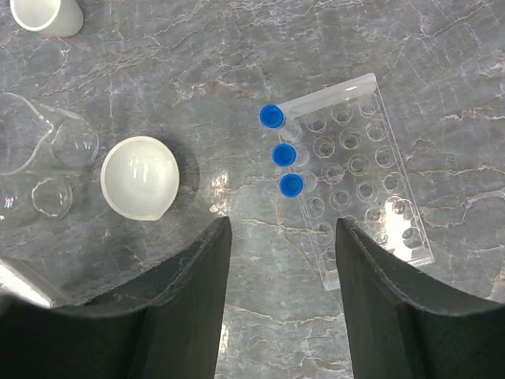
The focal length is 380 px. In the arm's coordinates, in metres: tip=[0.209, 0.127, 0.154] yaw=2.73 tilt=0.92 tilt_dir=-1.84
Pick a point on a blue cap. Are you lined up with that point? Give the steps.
Blue cap: pixel (291, 185)
Where the gripper would land if lowered vertically: (318, 209)
Offset right in the image: about -0.006 m
Offset up in the image: about 0.017 m
Image right, in the arm's axes = (cos(yaw), sin(yaw)) = (cos(2.73), sin(2.73)) = (-0.916, 0.400)
Image up, in the arm's axes = (-sin(yaw), cos(yaw)) = (-0.400, -0.916)
Move = offset right * image right + offset up * image up = -0.006 * (-0.916, 0.400) + 0.017 * (-0.400, -0.916) = (-0.001, -0.018) m
New position = tip + move = (0.209, 0.127) + (-0.001, -0.018) = (0.208, 0.109) m
Distance to move = sqrt((-0.001)^2 + (-0.018)^2) = 0.018 m
Lined up (within 0.02 m)? 0.018 < 0.02, so yes
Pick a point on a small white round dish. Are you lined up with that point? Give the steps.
Small white round dish: pixel (140, 172)
Where the gripper would land if lowered vertically: (318, 209)
Offset right in the image: about -0.140 m
Offset up in the image: about 0.030 m
Image right, in the arm's axes = (cos(yaw), sin(yaw)) = (cos(2.73), sin(2.73)) = (-0.916, 0.400)
Image up, in the arm's axes = (-sin(yaw), cos(yaw)) = (-0.400, -0.916)
Move = offset right * image right + offset up * image up = -0.140 * (-0.916, 0.400) + 0.030 * (-0.400, -0.916) = (0.116, -0.083) m
New position = tip + move = (0.209, 0.127) + (0.116, -0.083) = (0.325, 0.044) m
Distance to move = sqrt(0.116^2 + (-0.083)^2) = 0.143 m
Lined up (within 0.02 m)? 0.143 >= 0.02, so no
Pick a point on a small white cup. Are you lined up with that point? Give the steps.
Small white cup: pixel (44, 8)
Where the gripper would land if lowered vertically: (318, 209)
Offset right in the image: about -0.221 m
Offset up in the image: about 0.166 m
Image right, in the arm's axes = (cos(yaw), sin(yaw)) = (cos(2.73), sin(2.73)) = (-0.916, 0.400)
Image up, in the arm's axes = (-sin(yaw), cos(yaw)) = (-0.400, -0.916)
Move = offset right * image right + offset up * image up = -0.221 * (-0.916, 0.400) + 0.166 * (-0.400, -0.916) = (0.136, -0.240) m
New position = tip + move = (0.209, 0.127) + (0.136, -0.240) = (0.345, -0.113) m
Distance to move = sqrt(0.136^2 + (-0.240)^2) = 0.276 m
Lined up (within 0.02 m)? 0.276 >= 0.02, so no
